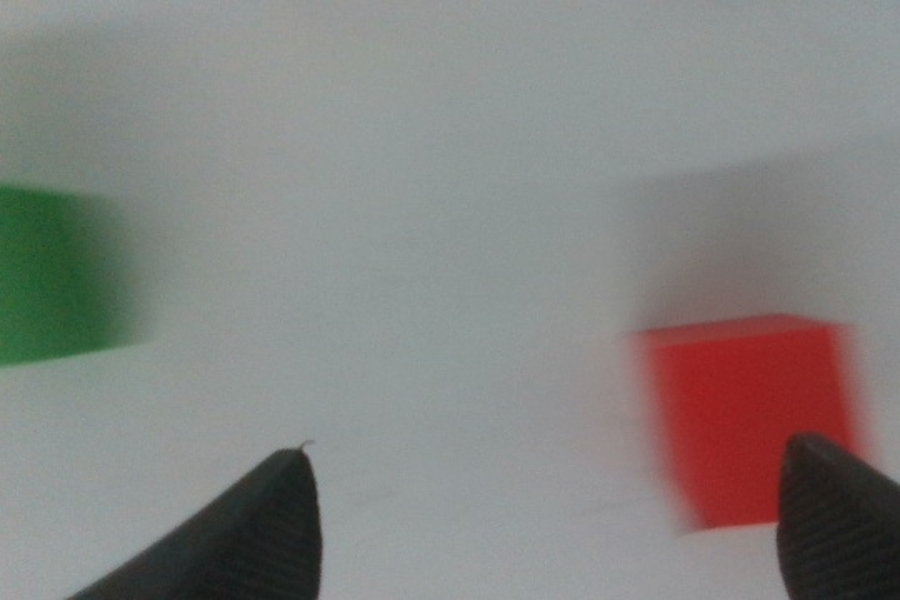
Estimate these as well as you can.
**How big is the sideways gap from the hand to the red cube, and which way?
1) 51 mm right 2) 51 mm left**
1

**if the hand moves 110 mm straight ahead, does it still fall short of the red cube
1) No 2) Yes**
1

